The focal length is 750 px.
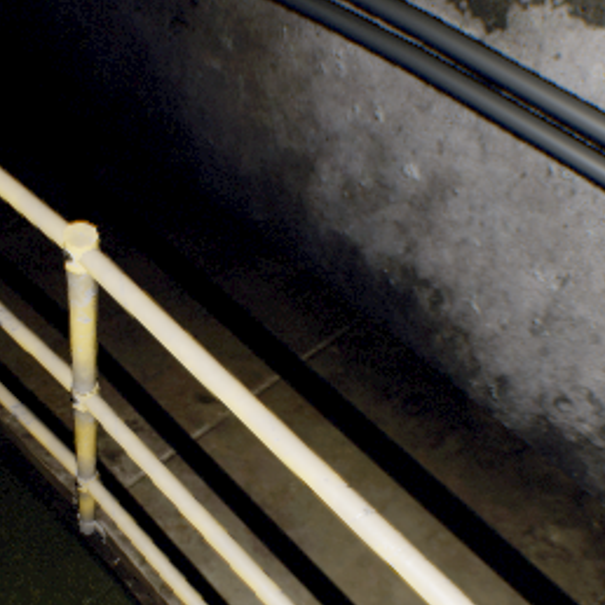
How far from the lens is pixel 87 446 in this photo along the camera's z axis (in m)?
1.94

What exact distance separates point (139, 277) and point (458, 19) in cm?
143

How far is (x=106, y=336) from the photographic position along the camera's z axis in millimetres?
2799

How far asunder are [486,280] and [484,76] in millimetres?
697

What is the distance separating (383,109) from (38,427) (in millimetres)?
1497

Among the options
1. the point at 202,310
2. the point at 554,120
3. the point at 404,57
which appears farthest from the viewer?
the point at 202,310

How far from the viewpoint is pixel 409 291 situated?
295 centimetres

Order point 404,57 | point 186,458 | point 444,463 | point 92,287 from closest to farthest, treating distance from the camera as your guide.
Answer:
1. point 92,287
2. point 404,57
3. point 186,458
4. point 444,463

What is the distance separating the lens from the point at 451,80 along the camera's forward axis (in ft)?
7.61

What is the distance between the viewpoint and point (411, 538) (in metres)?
2.54

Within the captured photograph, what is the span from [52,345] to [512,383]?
1648 millimetres

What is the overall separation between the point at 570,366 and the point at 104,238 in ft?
5.92

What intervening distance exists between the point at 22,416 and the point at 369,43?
151 cm

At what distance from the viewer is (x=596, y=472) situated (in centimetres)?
275

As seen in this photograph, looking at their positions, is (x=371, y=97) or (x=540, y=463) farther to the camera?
(x=540, y=463)

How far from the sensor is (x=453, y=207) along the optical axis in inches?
104

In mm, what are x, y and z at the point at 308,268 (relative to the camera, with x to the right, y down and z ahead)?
(-5, -119, 3240)

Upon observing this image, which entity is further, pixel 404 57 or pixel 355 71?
pixel 355 71

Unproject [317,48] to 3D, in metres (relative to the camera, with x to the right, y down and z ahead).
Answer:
(0.01, -0.81, 2.67)

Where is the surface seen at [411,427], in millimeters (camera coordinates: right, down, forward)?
(369, 473, 2835)

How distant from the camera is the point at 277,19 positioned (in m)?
2.71

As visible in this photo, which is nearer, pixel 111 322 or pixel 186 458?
pixel 186 458

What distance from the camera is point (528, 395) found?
2795mm
